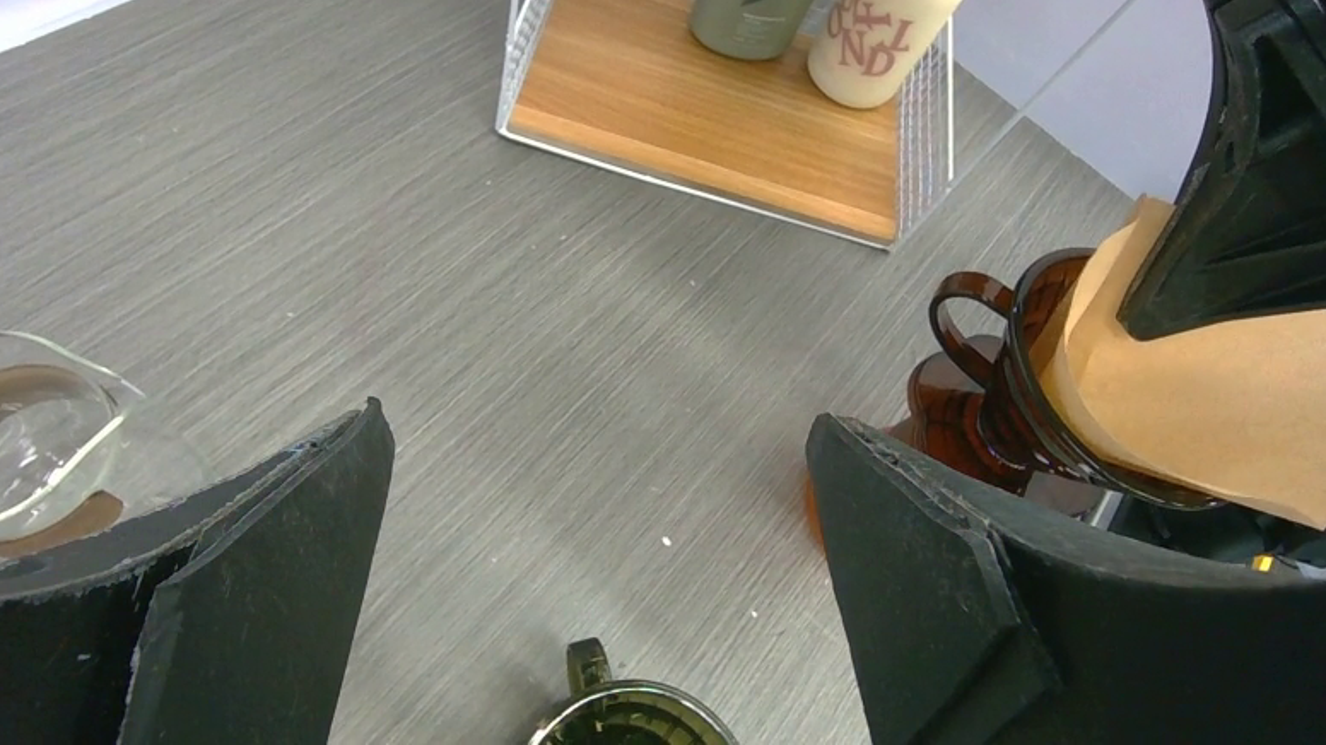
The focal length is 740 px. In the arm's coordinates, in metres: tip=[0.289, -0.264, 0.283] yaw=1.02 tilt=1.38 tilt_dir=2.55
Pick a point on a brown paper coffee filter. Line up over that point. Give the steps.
Brown paper coffee filter: pixel (1205, 407)
Going straight down, the gripper lands at: (509, 619)
Gap right in the image ≈ 0.216 m
Gap up in the image ≈ 0.041 m
Image right, in the arm's axes = (cos(yaw), sin(yaw)) = (cos(1.02), sin(1.02)) = (0.523, 0.852)
Image up, in the arm's axes = (-sin(yaw), cos(yaw)) = (-0.852, 0.523)
Move = gap right * image right + gap up * image up = 0.216 * (0.523, 0.852) + 0.041 * (-0.852, 0.523) = (0.078, 0.205) m
New position = tip + move = (0.289, -0.264) + (0.078, 0.205) = (0.367, -0.059) m
Length of the move = sqrt(0.078^2 + 0.205^2) = 0.219 m
Lined up before the move (within 0.02 m)? 0.219 >= 0.02, so no
